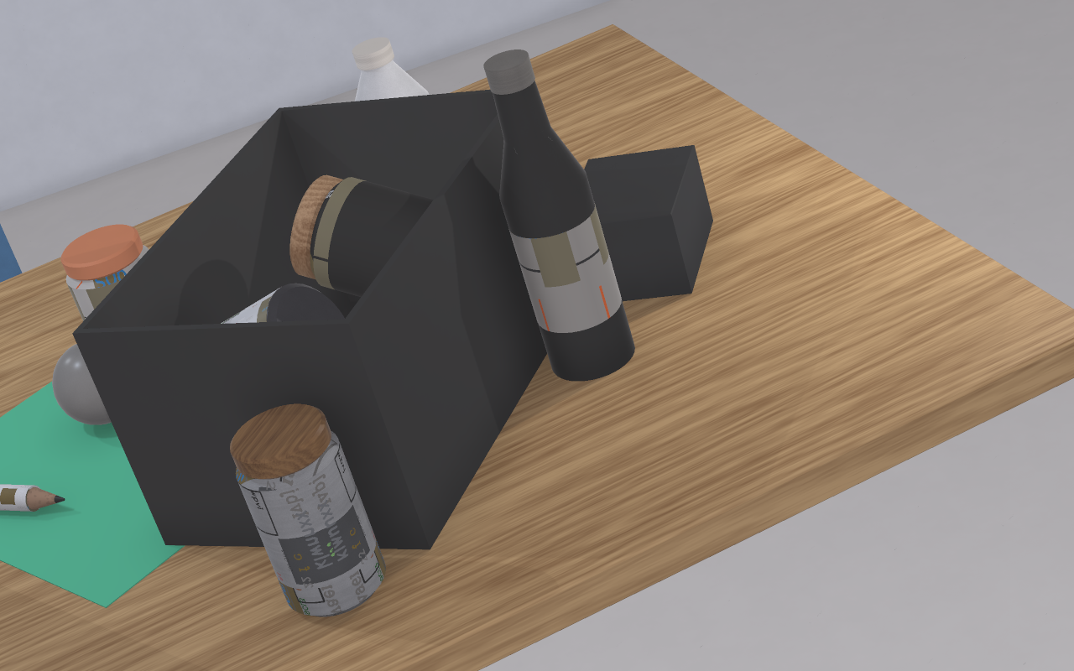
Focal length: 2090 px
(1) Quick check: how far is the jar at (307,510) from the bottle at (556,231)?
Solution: ~0.9 ft
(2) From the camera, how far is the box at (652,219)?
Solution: ~4.8 ft
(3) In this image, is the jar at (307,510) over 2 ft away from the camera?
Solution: yes
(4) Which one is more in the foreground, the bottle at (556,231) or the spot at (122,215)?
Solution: the bottle at (556,231)
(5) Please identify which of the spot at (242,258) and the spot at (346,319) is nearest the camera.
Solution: the spot at (346,319)
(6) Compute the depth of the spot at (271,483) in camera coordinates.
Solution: ~4.0 ft
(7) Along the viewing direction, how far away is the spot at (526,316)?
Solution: ~4.7 ft
